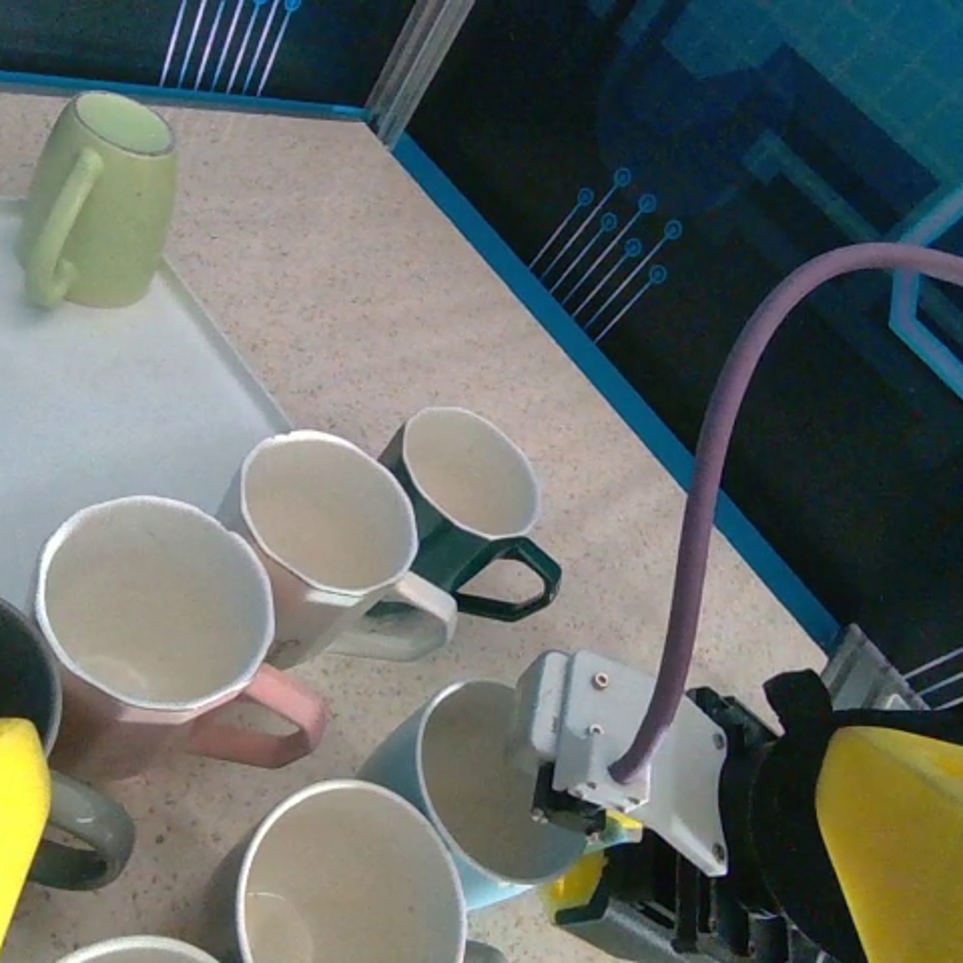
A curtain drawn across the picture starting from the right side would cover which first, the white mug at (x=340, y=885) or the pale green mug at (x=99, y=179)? the white mug
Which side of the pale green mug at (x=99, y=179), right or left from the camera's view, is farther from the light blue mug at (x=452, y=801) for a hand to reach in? left
